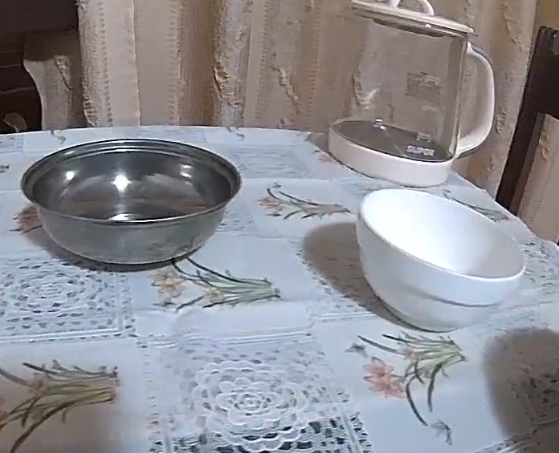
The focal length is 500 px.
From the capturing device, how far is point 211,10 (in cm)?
72.9

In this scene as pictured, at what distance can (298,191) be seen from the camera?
0.46 m

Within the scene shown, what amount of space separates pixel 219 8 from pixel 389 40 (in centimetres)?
32.8

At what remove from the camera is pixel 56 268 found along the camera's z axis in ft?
0.97

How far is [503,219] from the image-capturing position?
49.6 cm

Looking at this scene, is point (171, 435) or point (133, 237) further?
point (133, 237)

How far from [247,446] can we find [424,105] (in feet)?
1.63

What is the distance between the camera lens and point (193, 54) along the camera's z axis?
729 millimetres

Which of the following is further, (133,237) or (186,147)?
(186,147)

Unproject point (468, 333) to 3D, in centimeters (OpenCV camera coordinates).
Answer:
(12.5, 6.3, 30.1)

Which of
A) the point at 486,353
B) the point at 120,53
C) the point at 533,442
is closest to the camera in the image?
the point at 533,442

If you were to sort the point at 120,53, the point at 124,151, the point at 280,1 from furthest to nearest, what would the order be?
the point at 280,1
the point at 120,53
the point at 124,151

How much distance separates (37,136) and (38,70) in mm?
311

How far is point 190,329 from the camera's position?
10.30 inches

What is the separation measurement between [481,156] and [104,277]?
921 millimetres

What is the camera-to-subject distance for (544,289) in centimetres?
37.8

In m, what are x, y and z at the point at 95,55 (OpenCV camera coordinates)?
(-0.245, -0.254, 0.644)

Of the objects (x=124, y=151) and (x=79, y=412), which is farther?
(x=124, y=151)

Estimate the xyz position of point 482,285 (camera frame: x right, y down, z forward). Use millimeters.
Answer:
(112, 27, 254)

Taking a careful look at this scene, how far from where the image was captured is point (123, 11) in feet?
2.06

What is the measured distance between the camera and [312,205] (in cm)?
43.5

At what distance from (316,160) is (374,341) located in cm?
29.3

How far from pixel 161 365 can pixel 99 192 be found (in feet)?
0.56
